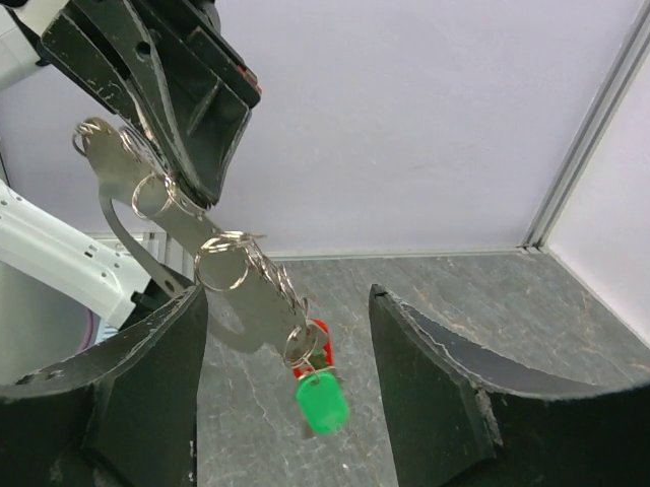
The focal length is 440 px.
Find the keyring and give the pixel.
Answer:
(144, 181)

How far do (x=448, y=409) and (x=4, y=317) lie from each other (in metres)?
0.68

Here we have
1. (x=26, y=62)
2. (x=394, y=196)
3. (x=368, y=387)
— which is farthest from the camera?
(x=394, y=196)

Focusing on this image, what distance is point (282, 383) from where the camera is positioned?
56.0cm

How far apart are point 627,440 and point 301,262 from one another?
0.73 m

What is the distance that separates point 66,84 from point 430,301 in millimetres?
645

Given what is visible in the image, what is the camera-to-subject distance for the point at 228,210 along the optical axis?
78.5cm

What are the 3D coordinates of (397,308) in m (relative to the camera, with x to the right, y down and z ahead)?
(0.019, 0.017, 0.119)

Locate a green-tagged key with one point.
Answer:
(321, 402)

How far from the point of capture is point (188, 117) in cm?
21.7

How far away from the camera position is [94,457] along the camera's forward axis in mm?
62

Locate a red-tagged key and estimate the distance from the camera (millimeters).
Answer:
[323, 340], 192 millimeters

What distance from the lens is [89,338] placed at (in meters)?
0.56

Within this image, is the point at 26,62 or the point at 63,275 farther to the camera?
the point at 63,275

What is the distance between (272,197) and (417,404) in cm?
71.3

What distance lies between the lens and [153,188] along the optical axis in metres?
0.19

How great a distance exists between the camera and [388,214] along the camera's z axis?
0.87 meters

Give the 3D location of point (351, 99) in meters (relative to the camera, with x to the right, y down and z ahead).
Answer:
(0.042, -0.233, 0.716)

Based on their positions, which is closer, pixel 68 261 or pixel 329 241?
pixel 68 261

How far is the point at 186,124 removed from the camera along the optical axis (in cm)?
21.1
